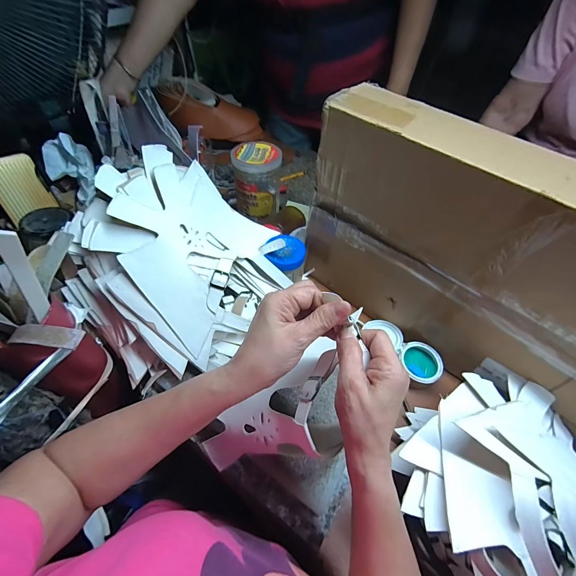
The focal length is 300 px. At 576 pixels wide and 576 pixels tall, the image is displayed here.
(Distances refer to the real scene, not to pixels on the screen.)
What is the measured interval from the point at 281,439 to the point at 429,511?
16.4 centimetres

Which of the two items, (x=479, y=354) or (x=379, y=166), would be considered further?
(x=479, y=354)

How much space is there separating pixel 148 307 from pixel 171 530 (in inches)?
10.61

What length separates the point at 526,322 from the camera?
396mm

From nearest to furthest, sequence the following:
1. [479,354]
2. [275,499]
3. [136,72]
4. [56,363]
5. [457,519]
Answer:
[457,519] < [56,363] < [275,499] < [479,354] < [136,72]

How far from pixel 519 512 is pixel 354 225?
15.04 inches

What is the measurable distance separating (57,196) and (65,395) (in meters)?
0.38

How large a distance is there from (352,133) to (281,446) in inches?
15.13

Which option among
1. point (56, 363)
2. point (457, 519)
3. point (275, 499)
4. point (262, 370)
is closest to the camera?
point (262, 370)

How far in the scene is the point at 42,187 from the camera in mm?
549

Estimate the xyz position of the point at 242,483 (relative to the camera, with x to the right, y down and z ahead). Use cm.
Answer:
(-5.7, 24.5, 37.6)

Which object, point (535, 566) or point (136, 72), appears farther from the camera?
point (136, 72)

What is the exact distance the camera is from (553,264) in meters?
0.33

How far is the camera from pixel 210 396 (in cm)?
25.0

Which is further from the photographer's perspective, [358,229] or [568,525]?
[358,229]

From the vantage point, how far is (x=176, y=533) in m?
0.23

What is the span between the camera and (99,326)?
0.46 m

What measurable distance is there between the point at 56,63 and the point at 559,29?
93.2cm

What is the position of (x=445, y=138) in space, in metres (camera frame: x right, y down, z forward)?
(0.179, -0.170, 0.341)

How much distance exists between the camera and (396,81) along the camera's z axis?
2.180ft

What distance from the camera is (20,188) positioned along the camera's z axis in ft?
1.72

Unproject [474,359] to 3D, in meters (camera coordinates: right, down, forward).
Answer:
(0.295, 0.113, 0.477)

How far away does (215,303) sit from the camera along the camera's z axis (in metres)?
0.44
